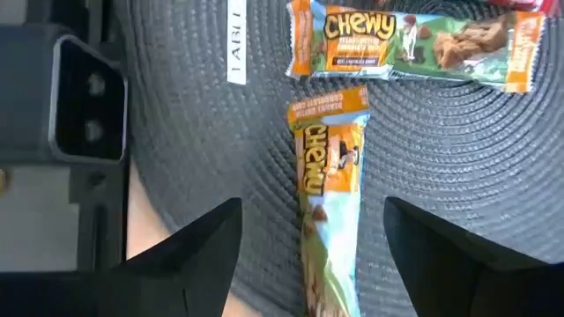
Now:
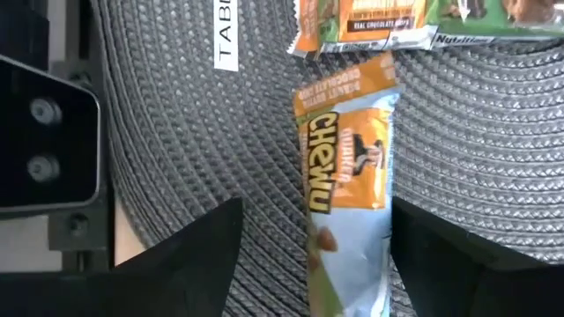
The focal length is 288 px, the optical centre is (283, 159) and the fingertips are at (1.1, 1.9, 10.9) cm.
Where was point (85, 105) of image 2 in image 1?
[117, 82]
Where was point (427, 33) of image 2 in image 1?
[386, 69]
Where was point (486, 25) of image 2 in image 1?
[424, 68]
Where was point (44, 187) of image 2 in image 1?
[92, 144]
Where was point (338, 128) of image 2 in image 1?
[328, 135]
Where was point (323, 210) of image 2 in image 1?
[317, 193]
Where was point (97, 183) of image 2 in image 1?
[122, 148]
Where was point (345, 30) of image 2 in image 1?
[331, 63]
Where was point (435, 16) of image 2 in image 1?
[392, 59]
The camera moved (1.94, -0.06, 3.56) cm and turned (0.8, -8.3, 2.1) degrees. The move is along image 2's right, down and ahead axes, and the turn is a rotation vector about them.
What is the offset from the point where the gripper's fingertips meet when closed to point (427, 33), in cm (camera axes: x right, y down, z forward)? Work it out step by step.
Same point in image 1: (386, 69)
Lens distortion: small
With the camera's turn undone = (386, 69) rotated by (-0.8, 8.3, -2.1) degrees = (432, 63)
Shift in y = 63 - 33 = 30 px
Pixels from centre = 63 - 159 = -96 px
Depth = (focal length * move down - pixels from centre * move ahead) / shift = (288 * (-0.06) - (-96) * 3.56) / 30 = (-17.28 - (-341.76)) / 30 = 324.48 / 30 = 10.8 cm
Right of the camera = (x - centre x) * depth / focal length = (427 - 283) * 10.8 / 288 = 5.4 cm
Down from the camera = (y - centre y) * depth / focal length = (33 - 159) * 10.8 / 288 = -4.7 cm
From the fingertips = (right, down, depth) - fingertips = (5.4, -4.7, 10.8) - (1.1, 1.9, 10.9) = (4.3, -6.6, -0.1) cm
Between the fingers? no
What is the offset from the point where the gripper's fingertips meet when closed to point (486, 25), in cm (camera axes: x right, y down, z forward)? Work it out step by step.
Same point in image 1: (424, 68)
Lens distortion: small
With the camera's turn undone = (424, 68) rotated by (-0.8, 8.3, -2.1) degrees = (475, 58)
Shift in y = 58 - 25 = 33 px
Pixels from centre = 58 - 159 = -101 px
Depth = (focal length * move down - pixels from centre * move ahead) / shift = (288 * (-0.06) - (-101) * 3.56) / 33 = (-17.28 - (-359.56)) / 33 = 342.28 / 33 = 10.4 cm
Right of the camera = (x - centre x) * depth / focal length = (486 - 283) * 10.4 / 288 = 7.3 cm
Down from the camera = (y - centre y) * depth / focal length = (25 - 159) * 10.4 / 288 = -4.8 cm
From the fingertips = (right, down, depth) - fingertips = (7.3, -4.8, 10.4) - (1.1, 1.9, 10.9) = (6.2, -6.7, -0.5) cm
Between the fingers? no
